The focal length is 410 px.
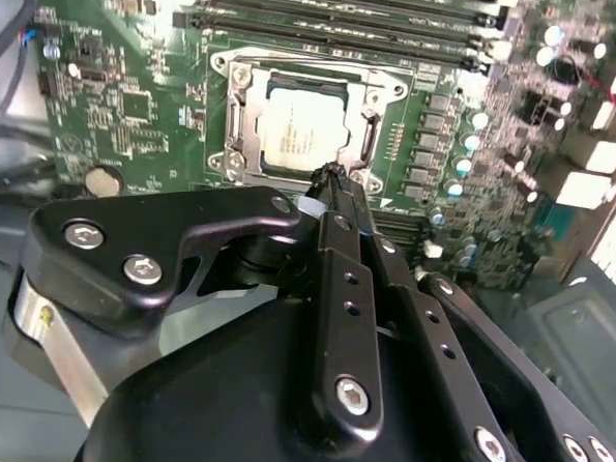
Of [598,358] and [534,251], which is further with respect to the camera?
[534,251]

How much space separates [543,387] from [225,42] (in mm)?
198

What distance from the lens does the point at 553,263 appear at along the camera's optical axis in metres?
0.24

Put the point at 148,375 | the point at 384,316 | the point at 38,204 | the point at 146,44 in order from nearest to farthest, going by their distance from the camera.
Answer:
the point at 148,375, the point at 384,316, the point at 146,44, the point at 38,204

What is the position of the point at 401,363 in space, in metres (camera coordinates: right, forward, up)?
(0.020, 0.088, -0.028)

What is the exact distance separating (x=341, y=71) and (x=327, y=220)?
11.8 centimetres

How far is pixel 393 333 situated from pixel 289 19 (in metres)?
0.17

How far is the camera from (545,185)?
22.9 cm

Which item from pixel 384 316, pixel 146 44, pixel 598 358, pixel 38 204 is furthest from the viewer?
pixel 38 204

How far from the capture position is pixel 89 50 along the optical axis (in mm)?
210

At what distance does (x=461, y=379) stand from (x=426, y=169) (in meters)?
0.17

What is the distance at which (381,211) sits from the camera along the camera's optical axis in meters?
0.25

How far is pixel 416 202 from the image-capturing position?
9.83 inches

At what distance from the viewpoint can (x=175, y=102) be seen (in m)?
0.22

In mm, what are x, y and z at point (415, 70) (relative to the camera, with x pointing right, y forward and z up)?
(56, 210, 83)

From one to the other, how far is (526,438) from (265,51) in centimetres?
19.2

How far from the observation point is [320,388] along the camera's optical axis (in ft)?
0.21

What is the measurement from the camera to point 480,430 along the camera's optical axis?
0.07 metres

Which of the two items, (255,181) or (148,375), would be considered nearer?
(148,375)

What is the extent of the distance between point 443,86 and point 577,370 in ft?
0.50

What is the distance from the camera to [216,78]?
21.5 cm

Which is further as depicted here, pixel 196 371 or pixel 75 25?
pixel 75 25

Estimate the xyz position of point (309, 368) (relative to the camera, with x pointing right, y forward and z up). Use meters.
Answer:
(0.000, 0.070, -0.023)
